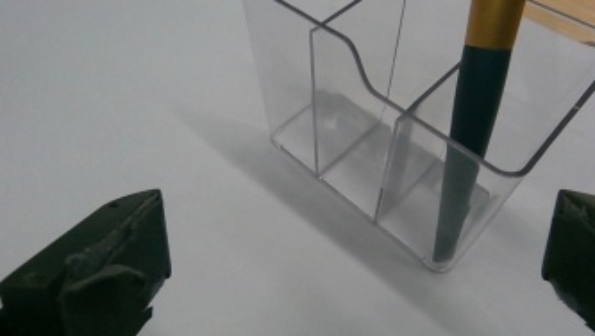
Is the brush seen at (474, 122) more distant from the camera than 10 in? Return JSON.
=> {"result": false}
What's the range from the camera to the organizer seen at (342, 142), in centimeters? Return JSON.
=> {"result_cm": 17.1}
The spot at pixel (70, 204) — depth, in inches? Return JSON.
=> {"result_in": 8.7}
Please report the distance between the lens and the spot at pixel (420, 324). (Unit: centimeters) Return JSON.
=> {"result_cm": 17.0}
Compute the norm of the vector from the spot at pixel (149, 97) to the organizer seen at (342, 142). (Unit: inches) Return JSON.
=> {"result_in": 6.1}
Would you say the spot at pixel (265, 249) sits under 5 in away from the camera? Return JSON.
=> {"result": false}
